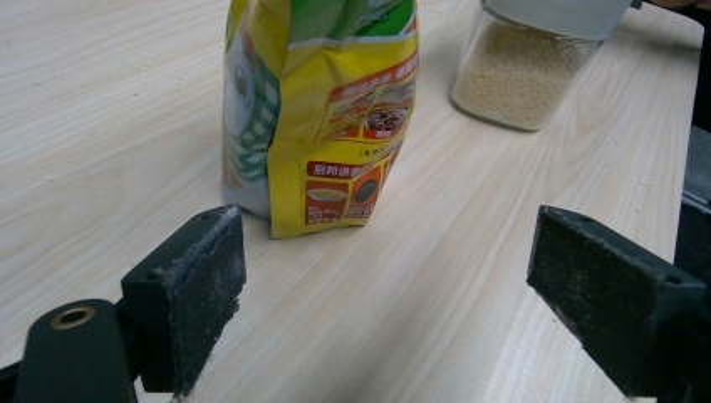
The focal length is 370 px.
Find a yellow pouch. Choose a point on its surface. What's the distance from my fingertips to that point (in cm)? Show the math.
Where the fingertips would meet: pixel (386, 225), depth ≈ 11.4 cm
Yellow pouch: pixel (322, 54), depth ≈ 9.2 cm
Forward = object depth − fingertip depth = 9.2 − 11.4 = -2.2 cm
Right of the fingertips ≈ -1.8 cm
Down from the fingertips ≈ -4.5 cm
Straight-line distance = √(forward² + right² + down²) = √((-2.2)² + (-1.8)² + (-4.5)²) = 5.3 cm
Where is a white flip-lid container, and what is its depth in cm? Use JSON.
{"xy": [579, 19], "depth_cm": 18.5}
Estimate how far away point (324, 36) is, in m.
0.09
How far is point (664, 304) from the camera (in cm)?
6.1
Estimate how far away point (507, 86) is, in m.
0.23
